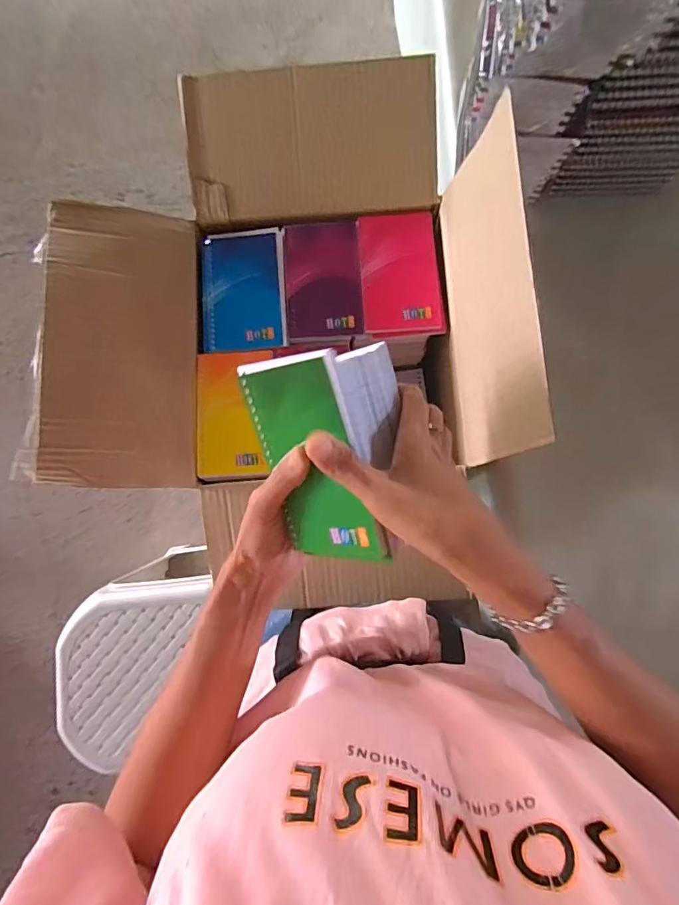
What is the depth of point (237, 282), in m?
0.533
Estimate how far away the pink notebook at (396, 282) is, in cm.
54.8
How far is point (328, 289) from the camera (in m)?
0.538
